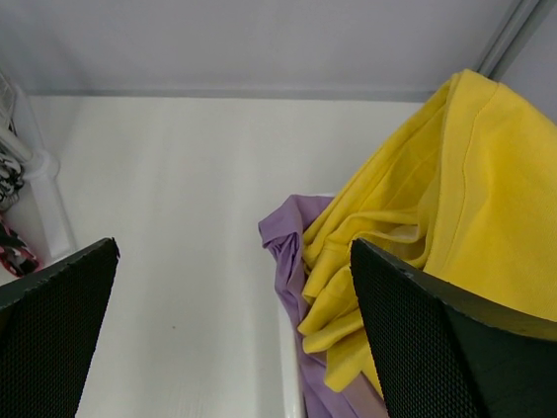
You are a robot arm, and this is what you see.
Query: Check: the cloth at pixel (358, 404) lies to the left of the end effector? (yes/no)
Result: no
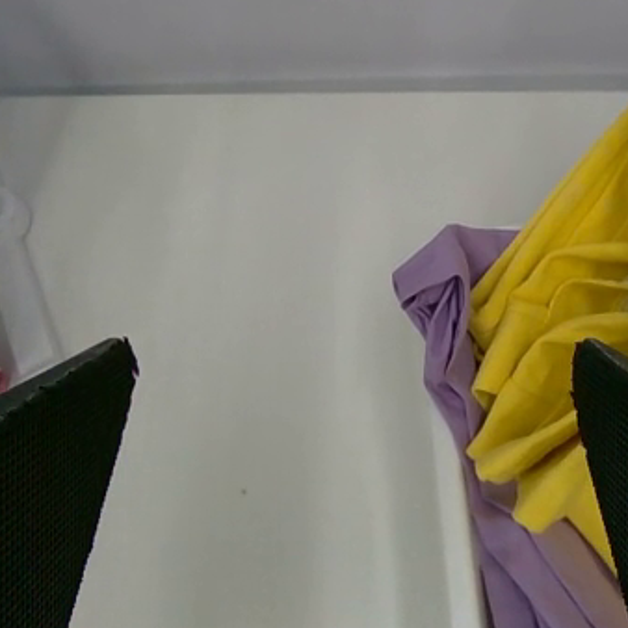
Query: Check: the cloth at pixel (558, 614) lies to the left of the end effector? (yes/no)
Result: no
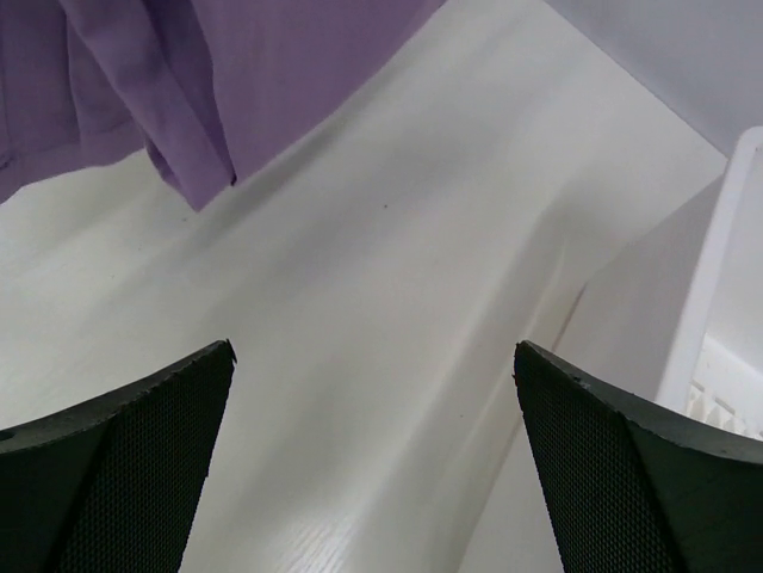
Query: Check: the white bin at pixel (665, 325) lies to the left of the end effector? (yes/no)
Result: no
